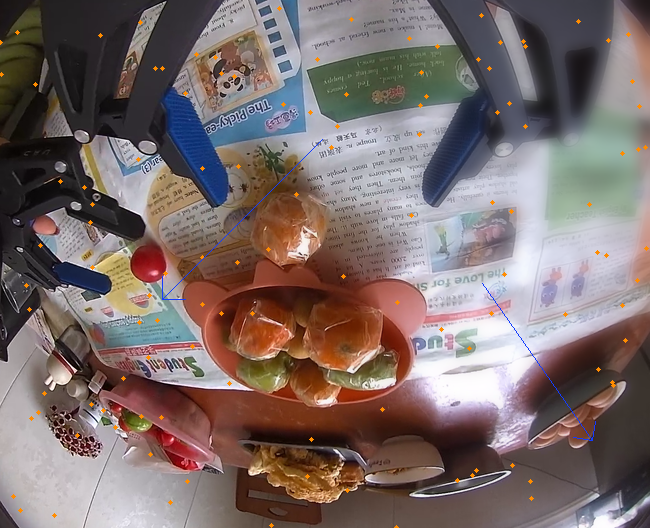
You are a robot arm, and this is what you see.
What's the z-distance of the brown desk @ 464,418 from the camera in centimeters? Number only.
26.9
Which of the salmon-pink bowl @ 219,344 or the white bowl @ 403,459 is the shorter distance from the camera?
salmon-pink bowl
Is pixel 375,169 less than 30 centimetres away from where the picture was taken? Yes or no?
yes
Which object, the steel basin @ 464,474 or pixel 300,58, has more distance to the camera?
steel basin @ 464,474
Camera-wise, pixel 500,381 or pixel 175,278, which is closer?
pixel 175,278
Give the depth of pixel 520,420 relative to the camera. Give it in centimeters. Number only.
28.0
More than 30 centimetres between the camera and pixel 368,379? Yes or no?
no
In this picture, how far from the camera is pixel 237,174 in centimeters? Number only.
14.0
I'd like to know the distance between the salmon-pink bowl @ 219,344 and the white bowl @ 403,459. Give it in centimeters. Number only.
26.1
